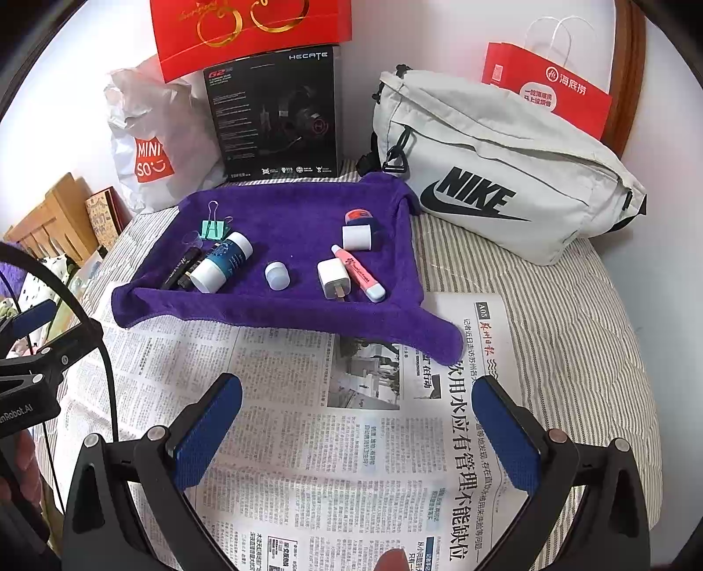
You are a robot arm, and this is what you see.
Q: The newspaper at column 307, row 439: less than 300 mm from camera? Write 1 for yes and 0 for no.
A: 1
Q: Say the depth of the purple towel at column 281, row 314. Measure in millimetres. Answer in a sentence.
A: From the lens, the purple towel at column 281, row 314 is about 233 mm away.
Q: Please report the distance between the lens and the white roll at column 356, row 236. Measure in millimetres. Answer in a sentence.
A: From where the picture was taken, the white roll at column 356, row 236 is about 289 mm away.
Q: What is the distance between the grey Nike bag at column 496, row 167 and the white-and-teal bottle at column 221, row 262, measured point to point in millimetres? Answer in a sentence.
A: distance from the grey Nike bag at column 496, row 167 to the white-and-teal bottle at column 221, row 262 is roughly 324 mm
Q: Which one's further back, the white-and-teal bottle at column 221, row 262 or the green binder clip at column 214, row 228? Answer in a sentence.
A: Looking at the white-and-teal bottle at column 221, row 262 and the green binder clip at column 214, row 228, the one further back is the green binder clip.
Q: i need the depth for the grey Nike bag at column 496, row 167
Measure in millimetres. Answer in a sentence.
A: In this image, the depth of the grey Nike bag at column 496, row 167 is roughly 255 mm.
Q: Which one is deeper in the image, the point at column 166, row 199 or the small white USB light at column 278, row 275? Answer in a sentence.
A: Between the small white USB light at column 278, row 275 and the point at column 166, row 199, the object deeper in the scene is the point at column 166, row 199.
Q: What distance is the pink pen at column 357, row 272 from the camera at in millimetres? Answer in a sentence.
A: The estimated depth of the pink pen at column 357, row 272 from the camera is 273 mm.
